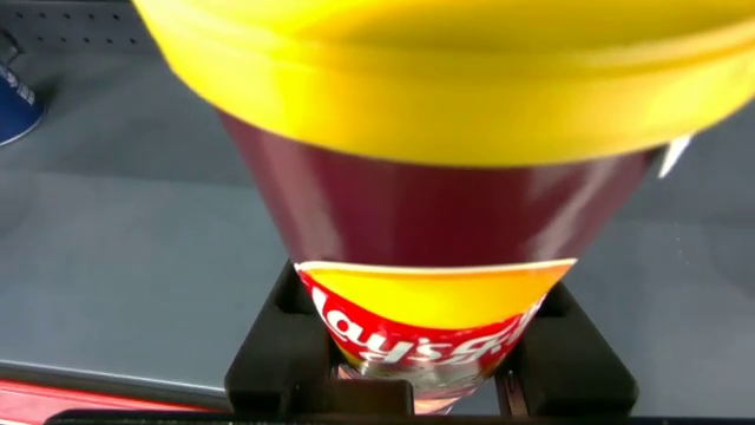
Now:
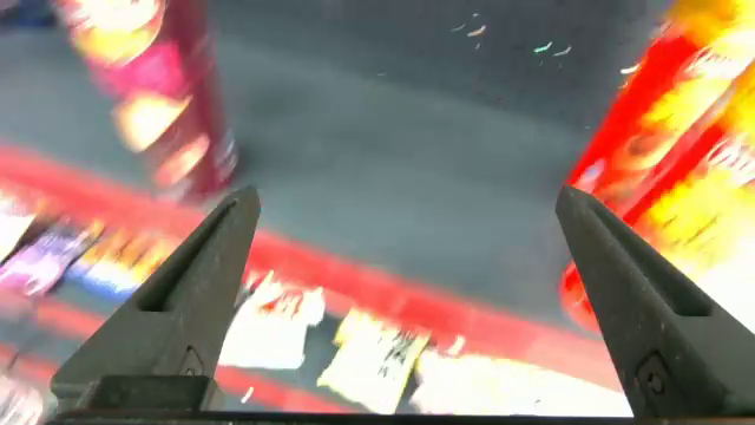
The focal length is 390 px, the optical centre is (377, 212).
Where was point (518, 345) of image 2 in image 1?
out of view
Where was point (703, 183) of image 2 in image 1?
out of view
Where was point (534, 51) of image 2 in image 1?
out of view
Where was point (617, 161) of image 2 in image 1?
out of view
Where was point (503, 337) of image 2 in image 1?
out of view
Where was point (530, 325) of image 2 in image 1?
out of view
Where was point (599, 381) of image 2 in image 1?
out of view
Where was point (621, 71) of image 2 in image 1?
out of view
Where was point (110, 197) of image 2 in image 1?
out of view
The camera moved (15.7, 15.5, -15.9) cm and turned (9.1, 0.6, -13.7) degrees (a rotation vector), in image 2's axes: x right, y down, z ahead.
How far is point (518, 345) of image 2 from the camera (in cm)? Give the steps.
Same point in image 1: out of view, so can't triangulate
Estimated depth ~ 28.1 cm
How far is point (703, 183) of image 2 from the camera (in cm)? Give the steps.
Same point in image 1: out of view, so can't triangulate
Estimated depth ~ 16.8 cm
